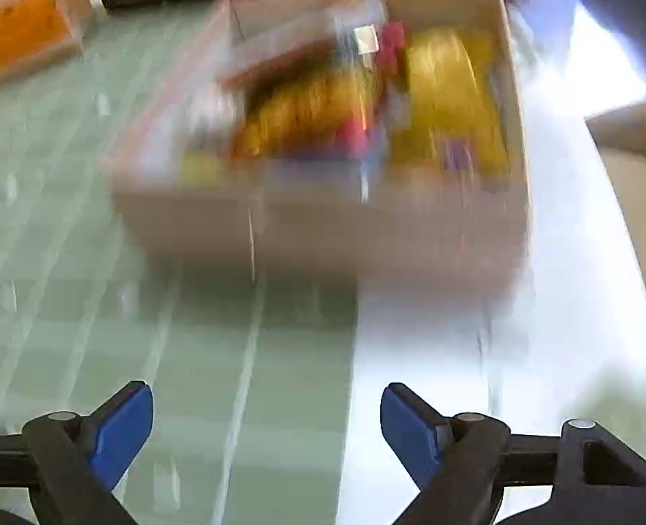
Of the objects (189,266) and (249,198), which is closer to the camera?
(249,198)

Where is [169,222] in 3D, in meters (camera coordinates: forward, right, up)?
(0.245, -0.076, 0.020)

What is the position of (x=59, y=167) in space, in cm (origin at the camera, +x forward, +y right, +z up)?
(35.8, -20.6, 7.7)

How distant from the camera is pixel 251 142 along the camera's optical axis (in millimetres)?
282

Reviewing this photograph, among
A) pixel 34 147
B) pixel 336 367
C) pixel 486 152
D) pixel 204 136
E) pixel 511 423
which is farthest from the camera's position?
pixel 34 147

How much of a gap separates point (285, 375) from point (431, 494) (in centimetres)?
16.8

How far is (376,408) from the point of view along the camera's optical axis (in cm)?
21.6

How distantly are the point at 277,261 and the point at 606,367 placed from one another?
0.166 meters

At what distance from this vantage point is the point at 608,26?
5.455 feet

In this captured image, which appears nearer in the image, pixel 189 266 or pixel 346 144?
pixel 346 144

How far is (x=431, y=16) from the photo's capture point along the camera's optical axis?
31.4 centimetres

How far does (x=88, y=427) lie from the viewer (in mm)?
89

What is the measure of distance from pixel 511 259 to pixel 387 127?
0.101 metres

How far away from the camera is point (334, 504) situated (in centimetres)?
19.3

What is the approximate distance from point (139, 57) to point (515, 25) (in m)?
0.345

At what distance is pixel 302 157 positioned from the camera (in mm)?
263

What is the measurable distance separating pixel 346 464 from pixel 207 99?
0.818ft

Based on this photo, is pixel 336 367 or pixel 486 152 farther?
pixel 486 152

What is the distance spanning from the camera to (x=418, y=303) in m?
0.243

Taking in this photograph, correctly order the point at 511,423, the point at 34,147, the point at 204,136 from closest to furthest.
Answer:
1. the point at 511,423
2. the point at 204,136
3. the point at 34,147

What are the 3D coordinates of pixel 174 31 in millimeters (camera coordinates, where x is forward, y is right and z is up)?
(459, -145, 235)

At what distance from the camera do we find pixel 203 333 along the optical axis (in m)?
0.251

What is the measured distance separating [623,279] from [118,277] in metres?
0.276
